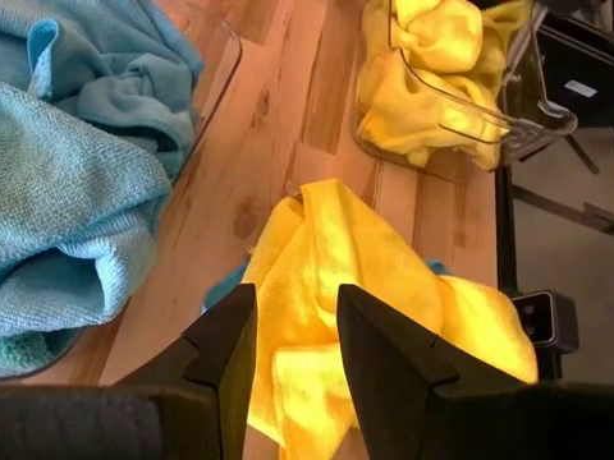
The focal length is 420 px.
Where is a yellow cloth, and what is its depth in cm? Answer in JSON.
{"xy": [453, 37], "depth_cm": 34.8}
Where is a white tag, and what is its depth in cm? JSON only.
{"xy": [581, 88], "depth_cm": 59.9}
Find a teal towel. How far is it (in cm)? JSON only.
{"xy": [9, 197], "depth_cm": 17.9}
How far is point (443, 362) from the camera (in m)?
0.066
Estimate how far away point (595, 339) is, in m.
1.492
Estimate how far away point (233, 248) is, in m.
0.337
